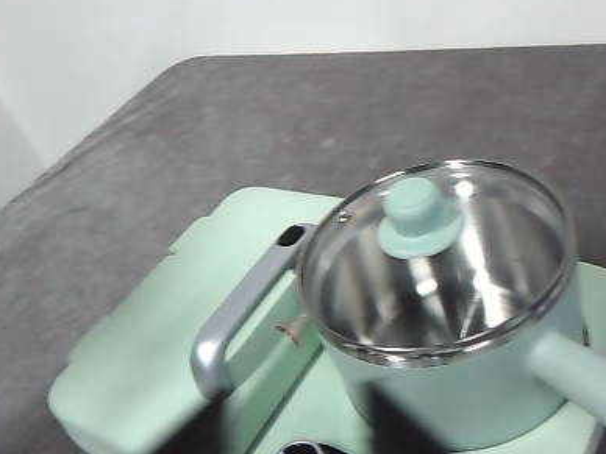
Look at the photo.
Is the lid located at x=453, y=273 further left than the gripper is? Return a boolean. False
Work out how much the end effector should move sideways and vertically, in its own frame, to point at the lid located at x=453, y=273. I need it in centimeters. right: 8.6, down: 8.2
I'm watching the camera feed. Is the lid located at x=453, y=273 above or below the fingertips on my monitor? Above
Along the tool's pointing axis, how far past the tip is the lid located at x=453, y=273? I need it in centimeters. 24.2
